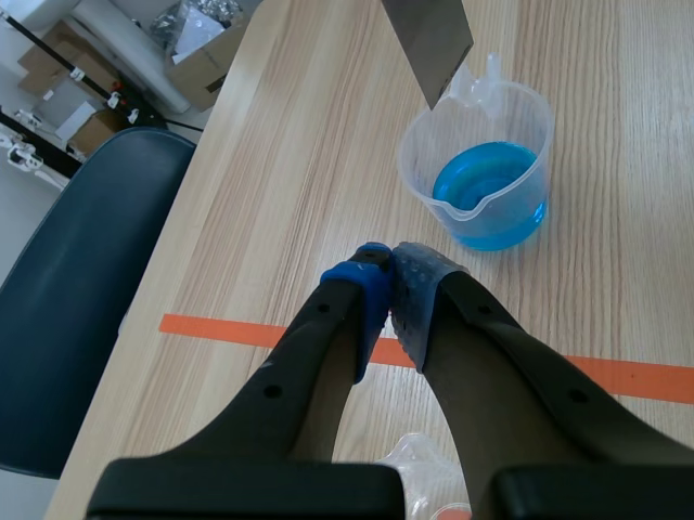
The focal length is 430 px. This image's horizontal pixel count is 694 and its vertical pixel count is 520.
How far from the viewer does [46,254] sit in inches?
20.22

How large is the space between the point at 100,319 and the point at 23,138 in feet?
4.43

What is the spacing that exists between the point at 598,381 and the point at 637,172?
0.15m

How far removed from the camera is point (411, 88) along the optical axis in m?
0.43

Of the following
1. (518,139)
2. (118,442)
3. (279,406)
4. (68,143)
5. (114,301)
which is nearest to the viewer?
(279,406)

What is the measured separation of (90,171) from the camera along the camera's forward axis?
1.756 ft

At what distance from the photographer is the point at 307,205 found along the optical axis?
427 millimetres

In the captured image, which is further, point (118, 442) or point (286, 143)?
point (286, 143)

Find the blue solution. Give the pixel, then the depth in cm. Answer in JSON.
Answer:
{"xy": [477, 173], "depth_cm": 31.9}

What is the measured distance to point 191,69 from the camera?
2.01m

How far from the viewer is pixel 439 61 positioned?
0.19 m

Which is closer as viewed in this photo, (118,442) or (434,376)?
(434,376)

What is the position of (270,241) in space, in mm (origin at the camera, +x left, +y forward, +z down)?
(80, 429, -27)

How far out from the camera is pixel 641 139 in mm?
301

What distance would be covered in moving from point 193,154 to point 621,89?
485mm

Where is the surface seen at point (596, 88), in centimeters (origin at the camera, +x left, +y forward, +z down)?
(-19.5, 33.4, -14.3)

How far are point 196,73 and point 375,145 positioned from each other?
196.0cm

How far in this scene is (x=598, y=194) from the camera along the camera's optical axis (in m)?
0.30
